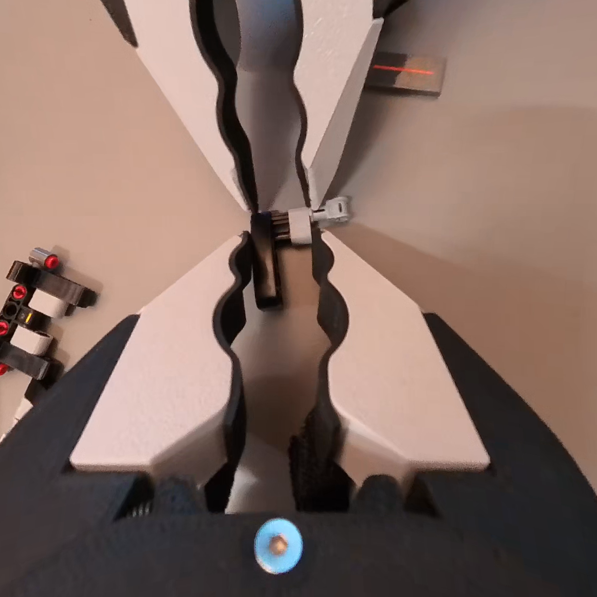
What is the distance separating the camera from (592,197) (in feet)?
0.471

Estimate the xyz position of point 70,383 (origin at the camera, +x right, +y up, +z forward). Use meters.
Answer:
(-0.045, -0.017, 0.075)

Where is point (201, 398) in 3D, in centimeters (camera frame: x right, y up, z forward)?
(-1.9, -1.9, 7.4)

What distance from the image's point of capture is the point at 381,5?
0.094 meters

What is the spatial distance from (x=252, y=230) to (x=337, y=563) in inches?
4.64

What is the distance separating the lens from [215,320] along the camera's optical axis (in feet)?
0.300

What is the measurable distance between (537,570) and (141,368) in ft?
0.233

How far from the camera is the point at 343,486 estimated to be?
140 mm

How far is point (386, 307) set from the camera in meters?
0.097

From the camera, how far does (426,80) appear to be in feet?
0.507

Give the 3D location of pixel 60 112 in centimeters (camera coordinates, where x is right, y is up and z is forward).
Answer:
(-11.5, 9.0, 17.7)

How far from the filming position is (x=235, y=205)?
0.524ft

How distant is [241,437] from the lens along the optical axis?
0.079 meters

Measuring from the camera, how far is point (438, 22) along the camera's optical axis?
0.160 m
